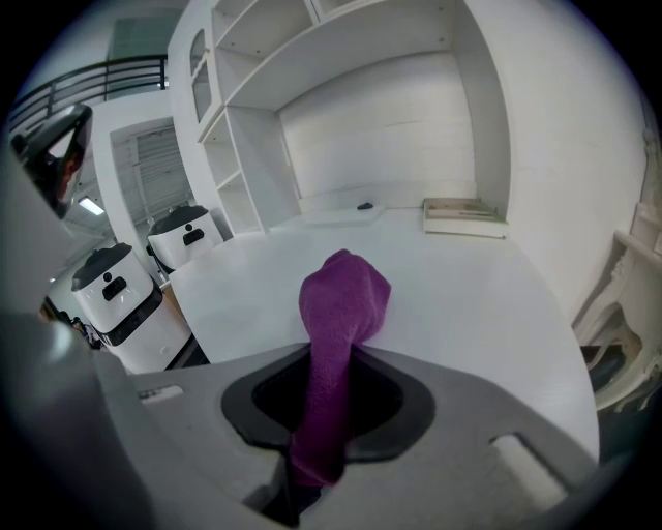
[request] Find the cloth. Give the pixel, then the depth in millimeters. It may not be in the frame, in which case answer "N/A".
[reply] (341, 312), 102 mm
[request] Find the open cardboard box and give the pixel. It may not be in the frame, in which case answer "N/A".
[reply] N/A
[request] Give a pixel on a flat box, and its distance along the optical axis in millimeters. It may not be in the frame, in which case answer "N/A".
[reply] (462, 216), 235 mm
[request] What's the spatial distance between the spot at pixel (426, 324) and the spot at pixel (397, 217)?
[reply] around 340 mm
[request] Distance of the tabletop near (455, 301) from the lens? It may not be in the frame, in which case answer "N/A".
[reply] around 130 mm
